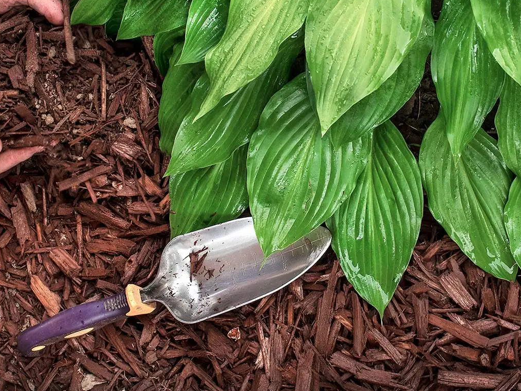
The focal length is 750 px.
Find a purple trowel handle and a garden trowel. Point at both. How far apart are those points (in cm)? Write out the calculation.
Purple trowel handle: pixel (72, 324), depth ≈ 69.3 cm
Garden trowel: pixel (191, 282), depth ≈ 73.6 cm
Gap in the image plane ≈ 10.8 cm
Depth gap = 73.6 - 69.3 = 4.3 cm
Total distance = sqrt(gap in the image plane^2 + depth gap^2) = sqrt(10.8^2 + 4.3^2) = 11.6 cm
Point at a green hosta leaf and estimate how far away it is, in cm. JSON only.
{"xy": [363, 21], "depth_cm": 60.1}
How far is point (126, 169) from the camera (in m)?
0.788
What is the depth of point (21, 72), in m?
0.761
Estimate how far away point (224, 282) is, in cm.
74.1
